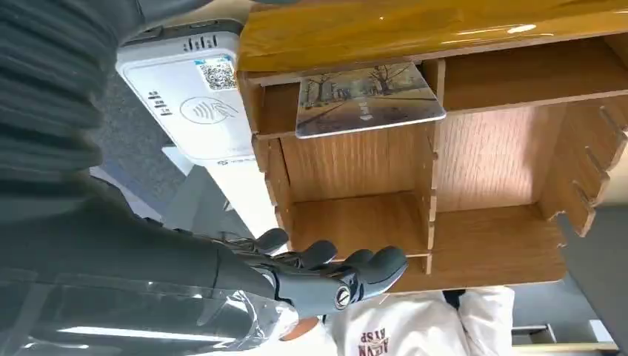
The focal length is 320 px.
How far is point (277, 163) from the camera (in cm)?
21.3
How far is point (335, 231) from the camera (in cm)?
24.0
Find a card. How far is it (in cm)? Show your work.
Location: (366, 98)
Edge pixels: (297, 108), (431, 89)
Size in the image = √((431 - 297)² + (108 - 89)²) = 135 px
Actual size ≈ 5.3 cm
Depth = focal length × actual size / size in the image = 320 × 5.3 / 135 = 12.6 cm
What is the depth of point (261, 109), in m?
0.18
